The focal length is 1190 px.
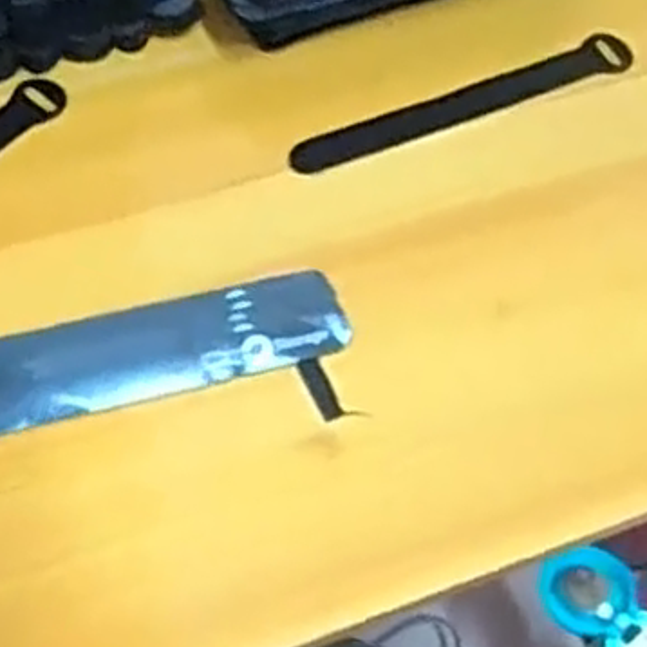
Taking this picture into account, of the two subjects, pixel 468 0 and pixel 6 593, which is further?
pixel 468 0

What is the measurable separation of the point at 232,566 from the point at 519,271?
189 mm

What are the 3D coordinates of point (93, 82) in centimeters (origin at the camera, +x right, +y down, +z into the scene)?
(-11.5, -12.1, 59.0)

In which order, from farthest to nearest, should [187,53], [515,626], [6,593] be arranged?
[515,626]
[187,53]
[6,593]

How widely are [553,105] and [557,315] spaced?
0.13 metres

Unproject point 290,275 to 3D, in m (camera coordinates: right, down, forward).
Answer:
(-0.015, -0.022, 0.538)

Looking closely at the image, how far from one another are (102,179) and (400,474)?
0.20m

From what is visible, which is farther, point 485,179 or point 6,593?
point 485,179

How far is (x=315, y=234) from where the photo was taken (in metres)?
0.55

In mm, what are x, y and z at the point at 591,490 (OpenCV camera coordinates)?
(111, 69, 501)

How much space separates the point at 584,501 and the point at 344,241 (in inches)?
6.17

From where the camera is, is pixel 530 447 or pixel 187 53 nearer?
pixel 530 447

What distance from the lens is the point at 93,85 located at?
0.59 m

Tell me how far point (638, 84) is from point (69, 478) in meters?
0.35

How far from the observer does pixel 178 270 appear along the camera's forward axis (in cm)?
53.4

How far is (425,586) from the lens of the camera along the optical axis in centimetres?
48.1

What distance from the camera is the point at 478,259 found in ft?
1.80

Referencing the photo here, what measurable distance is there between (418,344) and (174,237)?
12.1 centimetres

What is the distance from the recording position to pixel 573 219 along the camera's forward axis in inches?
22.18

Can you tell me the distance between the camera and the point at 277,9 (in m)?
0.57

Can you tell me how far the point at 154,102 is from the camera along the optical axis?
587 mm

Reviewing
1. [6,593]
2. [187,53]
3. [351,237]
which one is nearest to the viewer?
[6,593]

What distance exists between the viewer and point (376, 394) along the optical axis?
0.51 m
